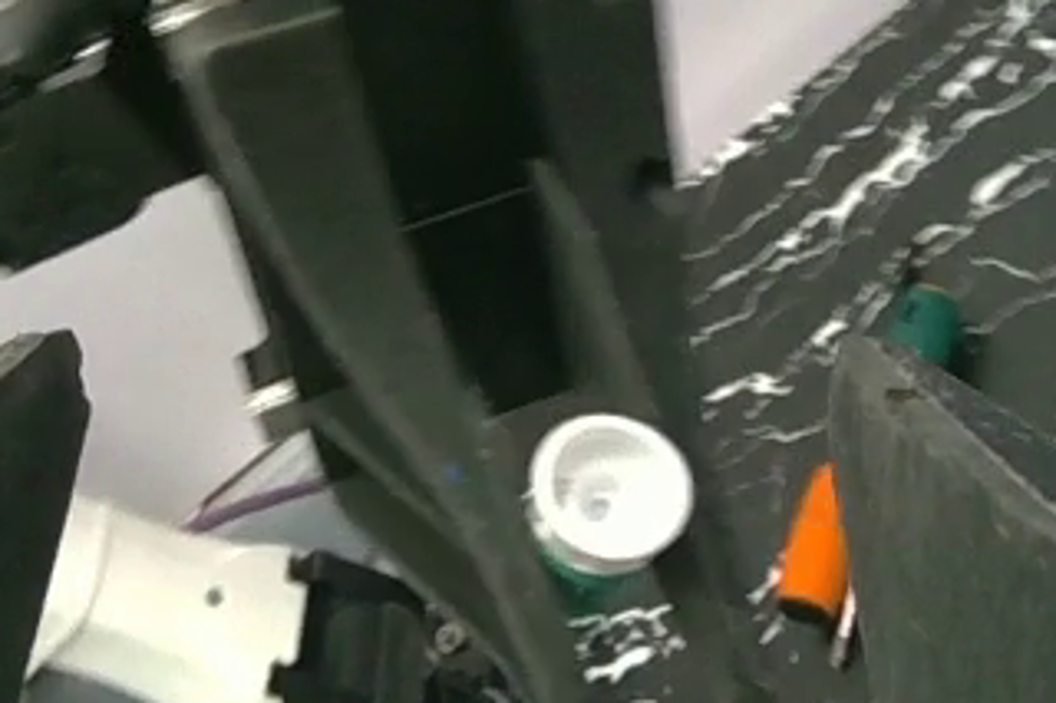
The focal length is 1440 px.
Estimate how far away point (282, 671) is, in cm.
54.0
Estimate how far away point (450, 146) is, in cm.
23.0
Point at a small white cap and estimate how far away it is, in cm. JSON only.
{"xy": [612, 483], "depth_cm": 19.4}
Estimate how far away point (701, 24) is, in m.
0.80
